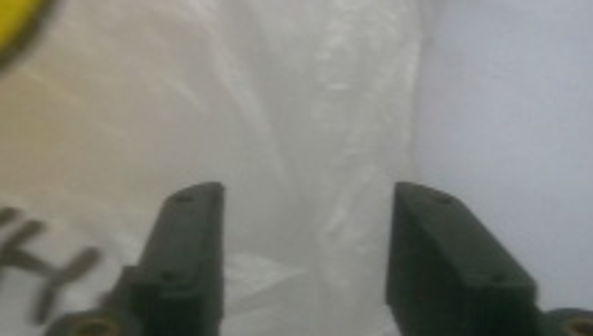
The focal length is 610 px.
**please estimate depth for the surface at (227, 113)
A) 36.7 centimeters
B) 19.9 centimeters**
B

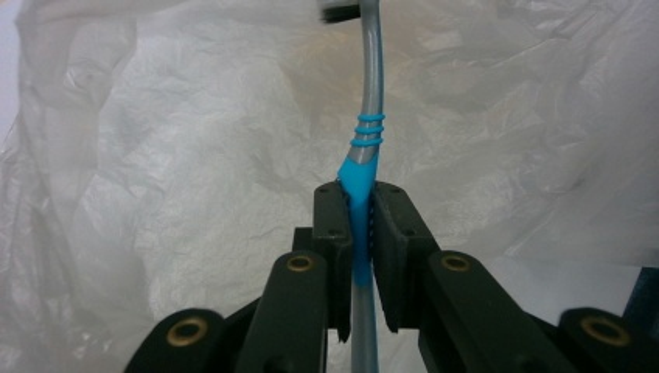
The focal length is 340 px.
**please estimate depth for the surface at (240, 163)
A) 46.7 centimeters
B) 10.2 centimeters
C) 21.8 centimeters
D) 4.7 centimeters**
C

